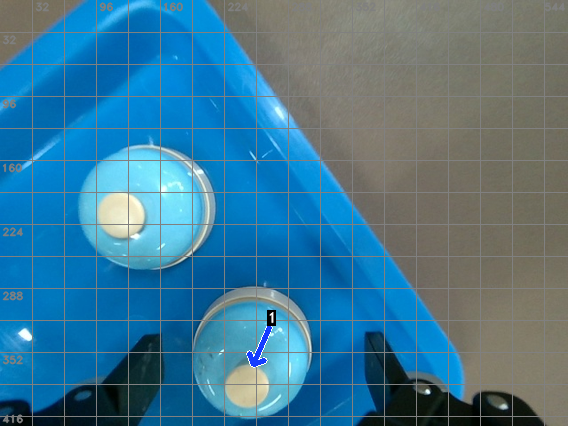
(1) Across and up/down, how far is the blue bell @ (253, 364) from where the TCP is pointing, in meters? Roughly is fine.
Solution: Left: 0.00m, down: 0.01m
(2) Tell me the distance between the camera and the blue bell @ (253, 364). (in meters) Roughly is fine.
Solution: Approx. 0.16m
